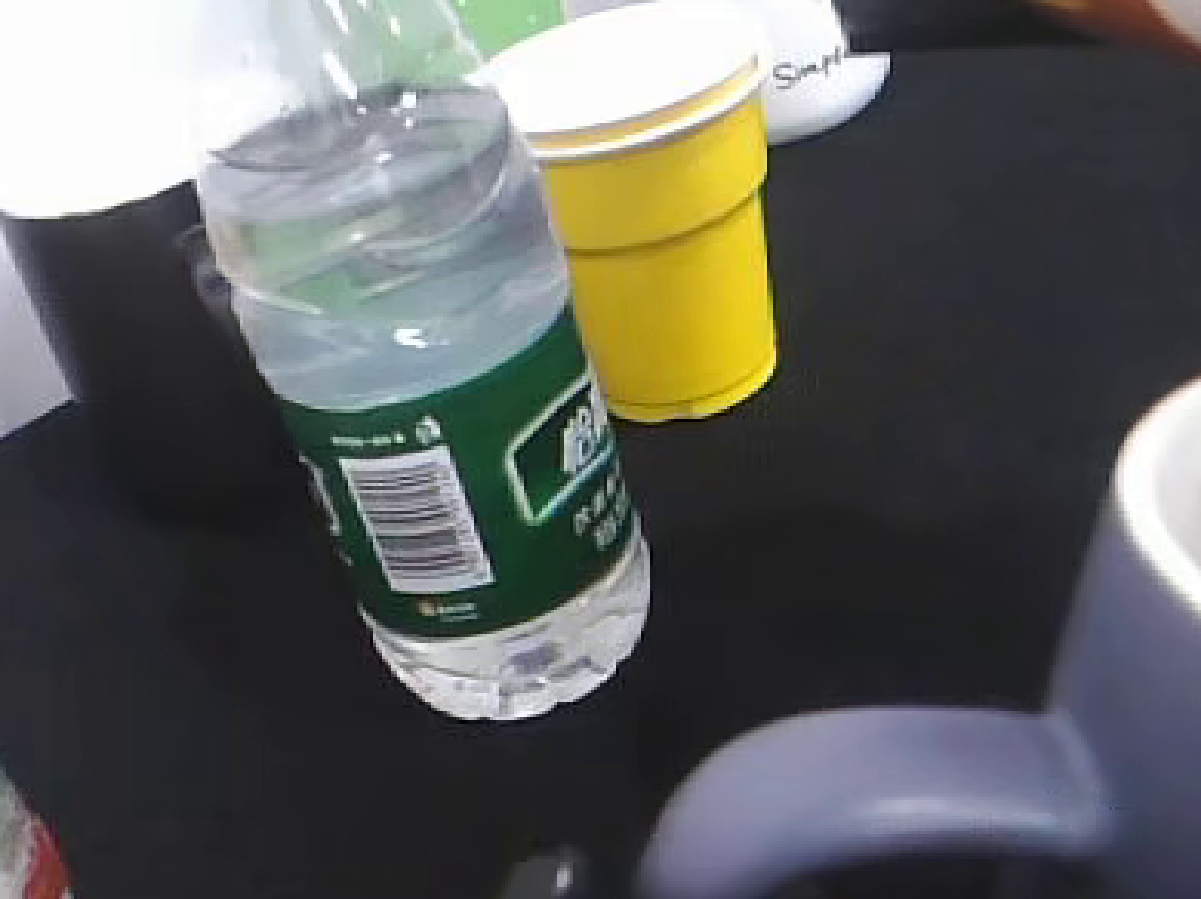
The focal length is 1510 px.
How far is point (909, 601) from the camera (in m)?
0.301
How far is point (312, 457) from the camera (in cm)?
27.4
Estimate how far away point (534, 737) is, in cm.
29.5
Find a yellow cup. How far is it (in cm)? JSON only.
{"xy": [654, 201], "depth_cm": 34.1}
